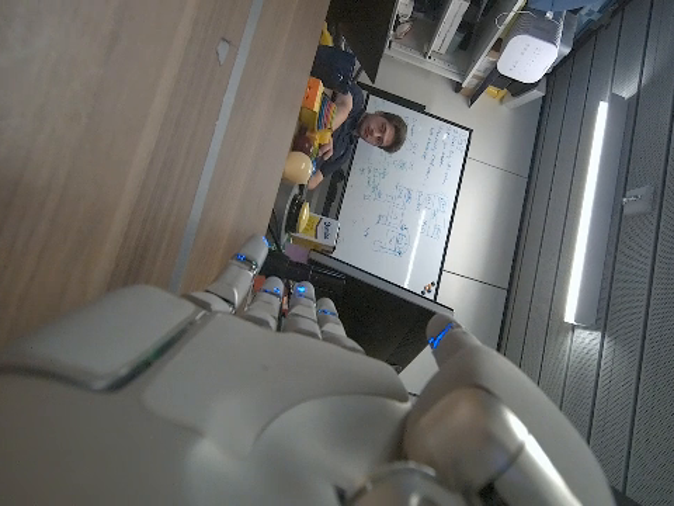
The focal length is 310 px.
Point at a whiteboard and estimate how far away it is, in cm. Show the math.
Pixel: (403, 211)
Endpoints: (347, 182), (455, 207)
Size in pixels = √((455 - 347)² + (207 - 182)²) = 111 px
True size ≈ 75.0 cm
Distance = focal length · true size / size in pixels = 310 · 75.0 / 111 = 209.5 cm
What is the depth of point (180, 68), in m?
0.178
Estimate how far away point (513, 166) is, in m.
2.416
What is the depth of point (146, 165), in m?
0.171
